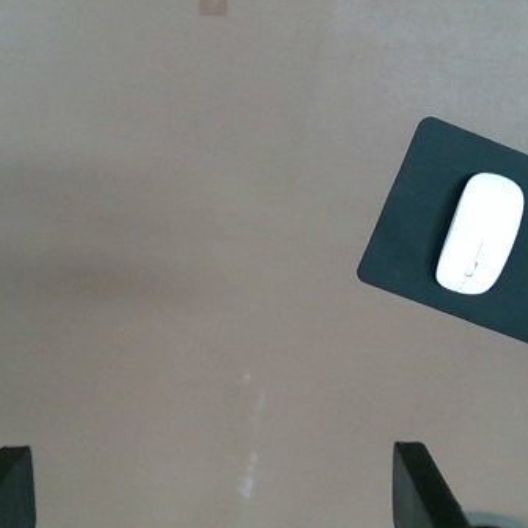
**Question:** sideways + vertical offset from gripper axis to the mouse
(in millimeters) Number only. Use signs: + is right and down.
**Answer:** [210, -22]

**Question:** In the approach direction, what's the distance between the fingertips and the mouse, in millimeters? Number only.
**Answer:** 377

